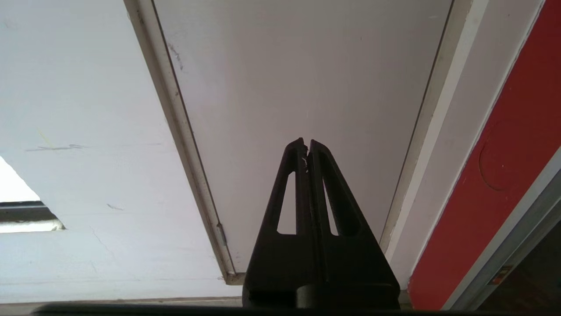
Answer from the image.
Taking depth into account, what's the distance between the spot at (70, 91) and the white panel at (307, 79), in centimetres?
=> ~46.8 centimetres
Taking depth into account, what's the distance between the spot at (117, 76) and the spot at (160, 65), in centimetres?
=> ~8.3 centimetres
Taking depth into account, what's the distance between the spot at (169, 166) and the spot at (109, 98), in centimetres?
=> ~19.1 centimetres
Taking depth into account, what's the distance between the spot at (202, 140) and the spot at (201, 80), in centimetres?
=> ~14.8 centimetres
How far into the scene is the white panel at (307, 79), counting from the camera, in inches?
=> ~21.3 inches
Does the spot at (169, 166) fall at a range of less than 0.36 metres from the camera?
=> no
